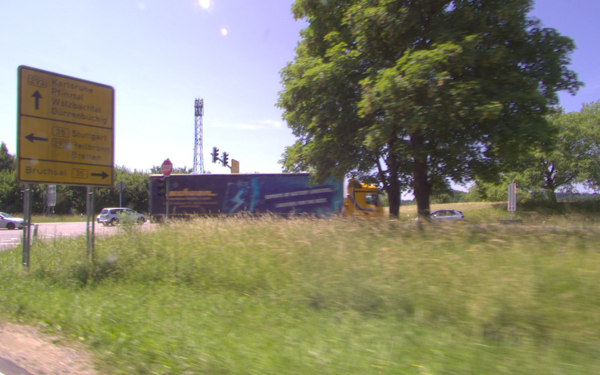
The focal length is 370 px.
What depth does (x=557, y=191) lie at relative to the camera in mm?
44748

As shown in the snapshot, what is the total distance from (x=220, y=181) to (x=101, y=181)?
16.9 metres

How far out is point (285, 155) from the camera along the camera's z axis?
19.9 meters

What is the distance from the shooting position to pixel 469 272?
5.96 m

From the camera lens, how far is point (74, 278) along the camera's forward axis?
693cm

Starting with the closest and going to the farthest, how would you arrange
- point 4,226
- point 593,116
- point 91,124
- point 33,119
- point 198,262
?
point 198,262
point 33,119
point 91,124
point 4,226
point 593,116

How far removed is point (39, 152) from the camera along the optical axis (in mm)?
8451

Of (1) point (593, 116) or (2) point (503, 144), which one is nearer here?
(2) point (503, 144)

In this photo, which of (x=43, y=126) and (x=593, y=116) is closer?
(x=43, y=126)

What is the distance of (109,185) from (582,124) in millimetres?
52852

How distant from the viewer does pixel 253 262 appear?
671cm

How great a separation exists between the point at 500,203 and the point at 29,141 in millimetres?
58166

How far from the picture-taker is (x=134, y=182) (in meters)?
72.5

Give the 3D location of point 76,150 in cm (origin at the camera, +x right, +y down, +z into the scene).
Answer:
(-536, -84, 900)

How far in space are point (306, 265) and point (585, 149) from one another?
49694 mm

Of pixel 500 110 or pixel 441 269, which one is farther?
pixel 500 110

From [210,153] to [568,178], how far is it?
135ft

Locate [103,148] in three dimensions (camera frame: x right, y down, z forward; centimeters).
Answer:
(-492, -94, 942)

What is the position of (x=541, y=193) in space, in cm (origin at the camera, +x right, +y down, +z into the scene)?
(2801, 65, 4344)

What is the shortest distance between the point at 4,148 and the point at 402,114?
7805 cm

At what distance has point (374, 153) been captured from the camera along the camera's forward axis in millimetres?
11494

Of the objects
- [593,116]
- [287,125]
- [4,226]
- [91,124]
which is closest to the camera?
[91,124]

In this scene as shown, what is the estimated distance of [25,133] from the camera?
829 cm
